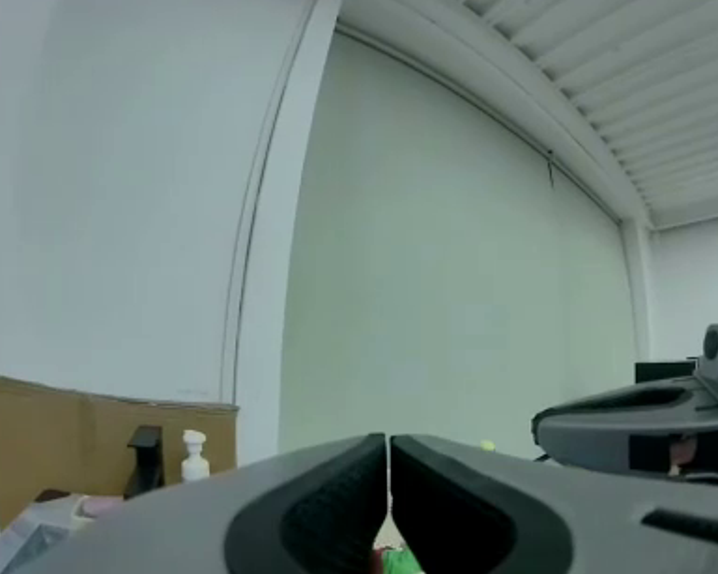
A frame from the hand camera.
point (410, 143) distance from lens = 119.9 cm.
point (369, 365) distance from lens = 93.2 cm.
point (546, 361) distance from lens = 142.2 cm.
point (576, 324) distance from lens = 167.1 cm.
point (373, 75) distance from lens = 118.0 cm.
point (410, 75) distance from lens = 130.4 cm.
